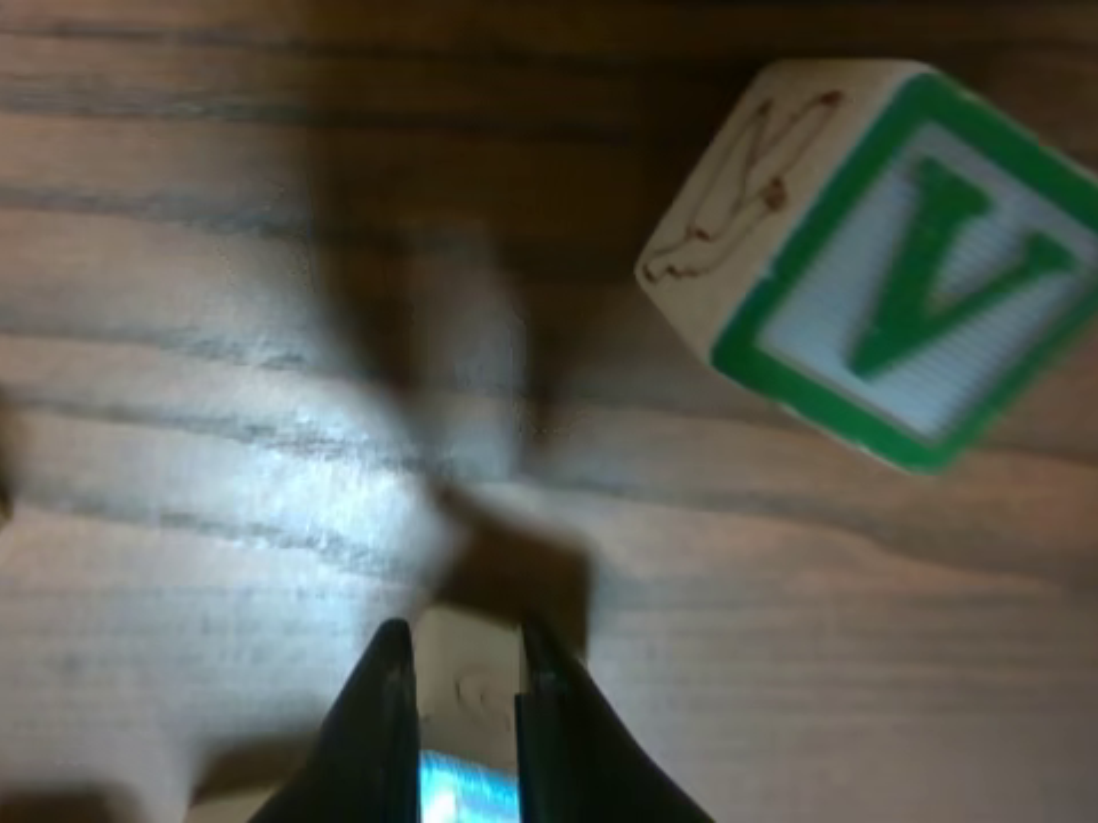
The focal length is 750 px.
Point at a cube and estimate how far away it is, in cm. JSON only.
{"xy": [888, 254], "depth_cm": 6.4}
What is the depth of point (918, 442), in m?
0.07
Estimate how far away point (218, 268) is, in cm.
9.7
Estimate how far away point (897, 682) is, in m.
0.13
